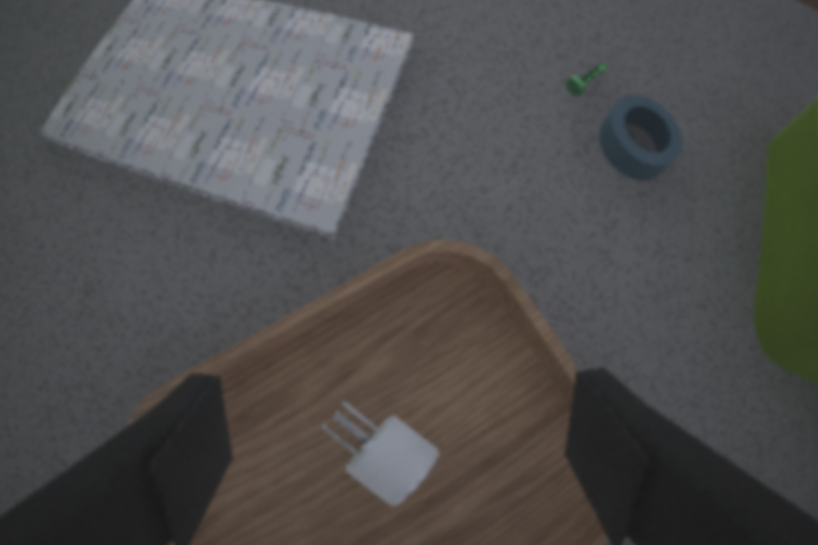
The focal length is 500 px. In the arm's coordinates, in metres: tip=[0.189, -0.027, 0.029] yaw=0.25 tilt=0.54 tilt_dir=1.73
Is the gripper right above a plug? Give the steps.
Plug: pixel (386, 455)
Going straight down, the gripper lands at: (383, 420)
Error right in the image ≈ 0.000 m
Error up in the image ≈ -0.013 m
Image right, in the arm's axes = (cos(yaw), sin(yaw)) = (cos(0.25), sin(0.25)) = (0.969, 0.247)
Image up, in the arm's axes = (-sin(yaw), cos(yaw)) = (-0.247, 0.969)
Move = error right × image right + error up × image up = 0.000 × (0.969, 0.247) + (-0.013) × (-0.247, 0.969) = (0.003, -0.013) m
Goal = tip + move = (0.189, -0.027) + (0.003, -0.013) = (0.192, -0.040) m
Length of the move = √(0.003² + (-0.013)²) = 0.013 m
Lined up (within 0.02 m)? 0.013 < 0.02, so yes
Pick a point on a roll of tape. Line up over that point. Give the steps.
Roll of tape: pixel (652, 124)
Going straight down, the gripper lands at: (383, 420)
Error right in the image ≈ 0.164 m
Error up in the image ≈ 0.159 m
Image right, in the arm's axes = (cos(yaw), sin(yaw)) = (cos(0.25), sin(0.25)) = (0.969, 0.247)
Image up, in the arm's axes = (-sin(yaw), cos(yaw)) = (-0.247, 0.969)
Move = error right × image right + error up × image up = 0.164 × (0.969, 0.247) + 0.159 × (-0.247, 0.969) = (0.120, 0.195) m
Goal = tip + move = (0.189, -0.027) + (0.120, 0.195) = (0.309, 0.168) m
Length of the move = √(0.120² + 0.195²) = 0.229 m
Lined up already (within 0.02 m)? 0.229 ≥ 0.02, so no
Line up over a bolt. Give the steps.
Bolt: pixel (589, 76)
Going straight down, the gripper lands at: (383, 420)
Error right in the image ≈ 0.128 m
Error up in the image ≈ 0.192 m
Image right, in the arm's axes = (cos(yaw), sin(yaw)) = (cos(0.25), sin(0.25)) = (0.969, 0.247)
Image up, in the arm's axes = (-sin(yaw), cos(yaw)) = (-0.247, 0.969)
Move = error right × image right + error up × image up = 0.128 × (0.969, 0.247) + 0.192 × (-0.247, 0.969) = (0.077, 0.218) m
Goal = tip + move = (0.189, -0.027) + (0.077, 0.218) = (0.266, 0.191) m
Length of the move = √(0.077² + 0.218²) = 0.231 m
Lined up already (within 0.02 m)? 0.231 ≥ 0.02, so no
